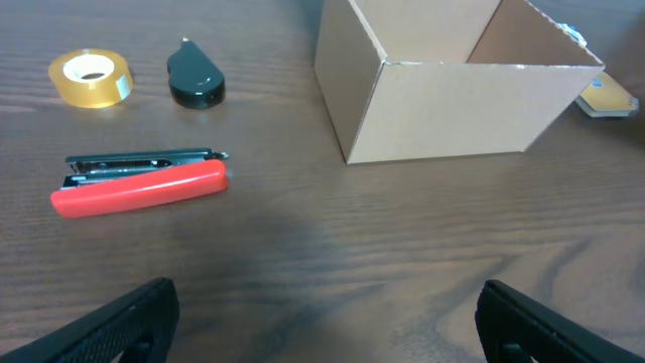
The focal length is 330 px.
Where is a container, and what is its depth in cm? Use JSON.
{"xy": [455, 101], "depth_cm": 23.6}
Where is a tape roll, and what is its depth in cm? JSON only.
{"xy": [91, 78], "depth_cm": 26.8}
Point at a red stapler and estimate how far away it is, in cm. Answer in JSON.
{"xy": [136, 186], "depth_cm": 20.8}
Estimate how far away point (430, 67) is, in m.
0.204
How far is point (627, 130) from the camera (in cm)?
38.8
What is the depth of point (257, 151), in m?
0.268
